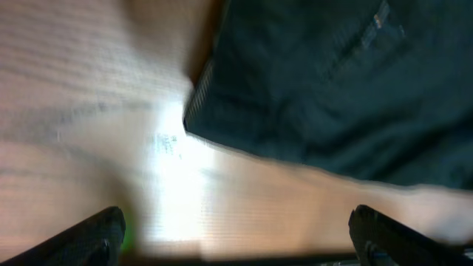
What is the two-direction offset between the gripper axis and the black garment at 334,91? right 7.4 cm; up 2.0 cm
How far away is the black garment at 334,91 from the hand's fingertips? roughly 13.3 cm
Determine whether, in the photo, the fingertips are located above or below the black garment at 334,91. below
